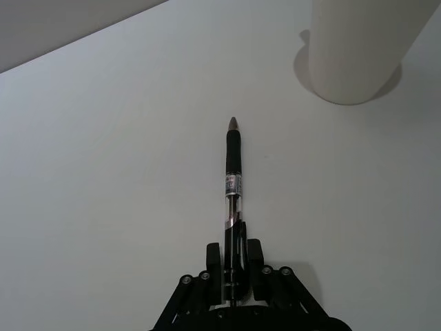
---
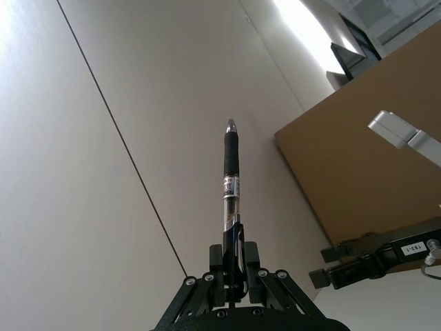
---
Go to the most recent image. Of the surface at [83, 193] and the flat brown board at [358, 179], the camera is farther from the flat brown board at [358, 179].
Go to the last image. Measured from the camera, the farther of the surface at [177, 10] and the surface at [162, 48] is the surface at [177, 10].
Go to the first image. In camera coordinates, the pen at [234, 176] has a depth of 0.206 m.
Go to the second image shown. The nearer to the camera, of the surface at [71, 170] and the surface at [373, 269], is the surface at [373, 269].
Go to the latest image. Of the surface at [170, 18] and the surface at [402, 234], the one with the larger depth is the surface at [170, 18].
